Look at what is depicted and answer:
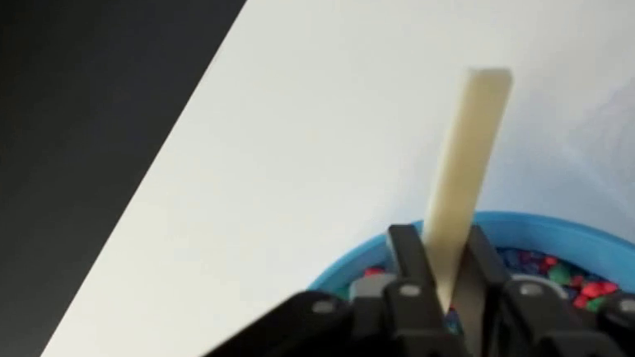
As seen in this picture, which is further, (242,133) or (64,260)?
(64,260)

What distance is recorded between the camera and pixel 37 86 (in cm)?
66.7

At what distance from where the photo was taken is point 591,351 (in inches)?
3.87

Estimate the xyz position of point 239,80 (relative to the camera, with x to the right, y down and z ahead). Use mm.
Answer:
(-38, -48, 297)

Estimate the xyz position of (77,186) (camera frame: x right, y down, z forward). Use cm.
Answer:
(-26.0, 0.9, 65.6)

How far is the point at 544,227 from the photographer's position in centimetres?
18.7

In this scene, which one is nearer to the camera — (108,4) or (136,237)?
(136,237)

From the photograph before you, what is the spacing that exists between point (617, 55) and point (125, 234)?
249 millimetres

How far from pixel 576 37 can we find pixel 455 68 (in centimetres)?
4.8

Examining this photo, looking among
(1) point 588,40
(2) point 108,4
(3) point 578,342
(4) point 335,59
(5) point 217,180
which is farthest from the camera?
(2) point 108,4

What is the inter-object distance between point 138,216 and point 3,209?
0.457 m

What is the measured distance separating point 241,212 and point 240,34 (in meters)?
0.086

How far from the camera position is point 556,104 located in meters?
0.243

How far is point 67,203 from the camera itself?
26.03 inches

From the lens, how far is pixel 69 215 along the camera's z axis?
26.02 inches

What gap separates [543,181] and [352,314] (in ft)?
0.503

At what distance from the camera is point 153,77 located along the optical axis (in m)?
0.614

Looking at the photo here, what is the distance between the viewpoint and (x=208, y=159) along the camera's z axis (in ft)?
0.999

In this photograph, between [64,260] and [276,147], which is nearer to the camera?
[276,147]

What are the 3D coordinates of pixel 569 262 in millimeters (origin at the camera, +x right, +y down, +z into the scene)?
(88, 30, 210)

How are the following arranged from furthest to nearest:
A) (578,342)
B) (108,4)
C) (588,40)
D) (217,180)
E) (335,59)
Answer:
(108,4), (217,180), (335,59), (588,40), (578,342)

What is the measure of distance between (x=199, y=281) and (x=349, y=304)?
0.198 meters

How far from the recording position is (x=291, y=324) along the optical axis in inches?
4.45
